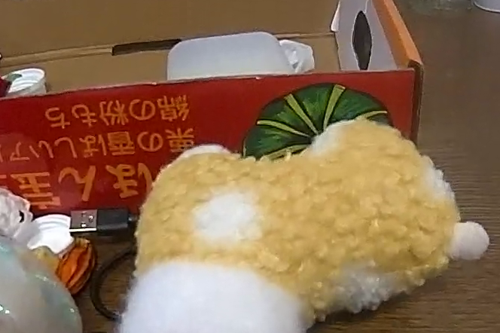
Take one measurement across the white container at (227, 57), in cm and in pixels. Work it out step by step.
True size ≈ 6.2 cm
Edge pixels: (167, 59), (285, 51)
Size in the image = sqrt((285 - 167)^2 + (59 - 51)^2) = 118 px
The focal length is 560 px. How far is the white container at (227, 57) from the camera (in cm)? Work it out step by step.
Depth = focal length * true size / size in the image = 560 * 6.2 / 118 = 29.4 cm
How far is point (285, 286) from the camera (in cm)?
13.6
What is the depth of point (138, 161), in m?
0.23
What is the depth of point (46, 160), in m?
0.24
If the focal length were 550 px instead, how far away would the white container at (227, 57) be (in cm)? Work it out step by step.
Depth = focal length * true size / size in the image = 550 * 6.2 / 118 = 28.9 cm
